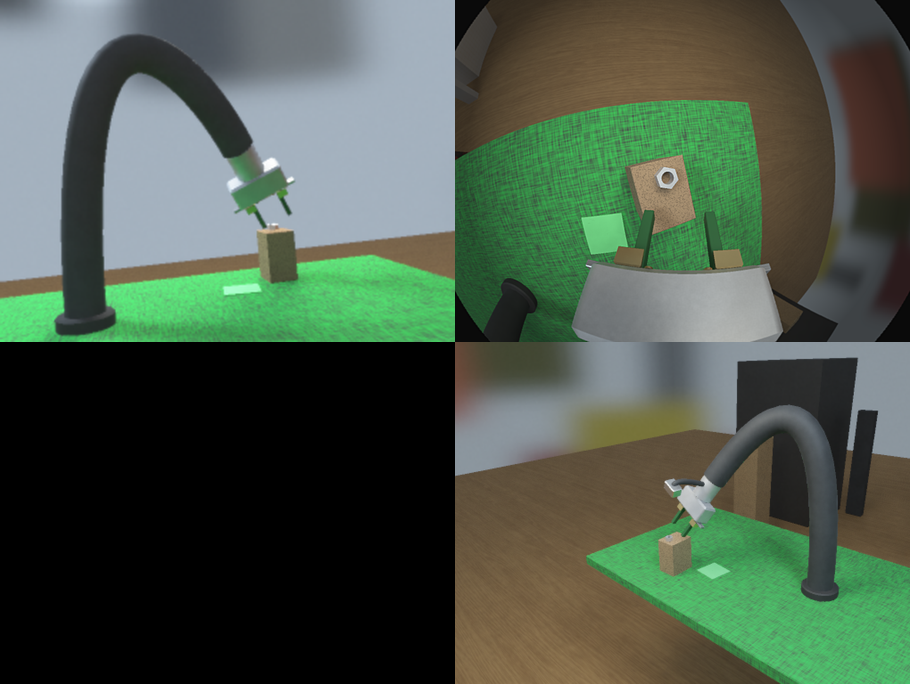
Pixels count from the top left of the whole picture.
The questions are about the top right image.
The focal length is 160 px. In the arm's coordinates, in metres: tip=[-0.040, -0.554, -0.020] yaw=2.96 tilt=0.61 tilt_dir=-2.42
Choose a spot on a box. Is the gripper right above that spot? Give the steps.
Box: at (661, 199)
Spot straight below the gripper: (671, 209)
Offset right in the picture ≈ -0.011 m
Offset up in the picture ≈ 0.012 m
Picture right, in the arm's axes = (cos(yaw), sin(yaw)) = (cos(2.96), sin(2.96)) = (-0.984, 0.181)
Picture up, in the arm's axes = (-sin(yaw), cos(yaw)) = (-0.181, -0.984)
Move = offset right · picture right + offset up · picture up = -0.011 · (-0.984, 0.181) + 0.012 · (-0.181, -0.984) = (0.009, -0.014) m
Target = tip + move = (-0.040, -0.554) + (0.009, -0.014) = (-0.031, -0.568) m
Length of the move = √(0.009² + (-0.014)²) = 0.017 m
Lined up (within 0.02 m)? 0.017 < 0.02, so yes
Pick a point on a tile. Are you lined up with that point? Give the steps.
Tile: at (604, 232)
Spot straight below the gripper: (671, 209)
Offset right in the picture ≈ -0.078 m
Offset up in the picture ≈ -0.061 m
Picture right, in the arm's axes = (cos(yaw), sin(yaw)) = (cos(2.96), sin(2.96)) = (-0.984, 0.181)
Picture up, in the arm's axes = (-sin(yaw), cos(yaw)) = (-0.181, -0.984)
Move = offset right · picture right + offset up · picture up = -0.078 · (-0.984, 0.181) + (-0.061) · (-0.181, -0.984) = (0.088, 0.046) m
Target = tip + move = (-0.040, -0.554) + (0.088, 0.046) = (0.048, -0.508) m
Length of the move = √(0.088² + 0.046²) = 0.099 m
Lined up (within 0.02 m)? 0.099 ≥ 0.02, so no
